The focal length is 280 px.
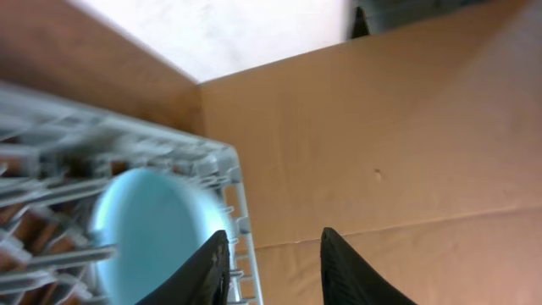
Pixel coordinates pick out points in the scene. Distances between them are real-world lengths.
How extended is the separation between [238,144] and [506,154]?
0.531 meters

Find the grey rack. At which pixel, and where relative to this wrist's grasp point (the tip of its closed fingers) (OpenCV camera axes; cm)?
(85,119), offset (-14.3, -6.0, 11.8)

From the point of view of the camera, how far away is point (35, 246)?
0.769 feet

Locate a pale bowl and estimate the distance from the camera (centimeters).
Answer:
(152, 229), 24.6 centimeters

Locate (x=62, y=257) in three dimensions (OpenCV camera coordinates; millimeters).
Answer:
(-165, 85, 217)

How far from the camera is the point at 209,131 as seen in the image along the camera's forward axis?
0.652 meters

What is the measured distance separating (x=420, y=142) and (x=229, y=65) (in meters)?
0.432

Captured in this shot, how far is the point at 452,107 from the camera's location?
0.536m

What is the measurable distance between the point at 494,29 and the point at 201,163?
2.049 feet

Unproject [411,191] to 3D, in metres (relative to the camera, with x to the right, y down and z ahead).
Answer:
(0.283, 0.081, 0.543)

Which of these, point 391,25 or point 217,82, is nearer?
point 391,25

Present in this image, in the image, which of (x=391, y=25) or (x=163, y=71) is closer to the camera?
(x=163, y=71)

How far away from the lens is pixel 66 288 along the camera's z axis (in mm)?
247

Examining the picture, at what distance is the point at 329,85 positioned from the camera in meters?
0.596

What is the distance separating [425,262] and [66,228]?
58.3 centimetres

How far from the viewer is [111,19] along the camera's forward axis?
39.0 centimetres

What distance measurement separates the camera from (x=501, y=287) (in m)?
0.498

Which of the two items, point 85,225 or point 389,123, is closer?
point 85,225

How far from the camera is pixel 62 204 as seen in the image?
0.263m
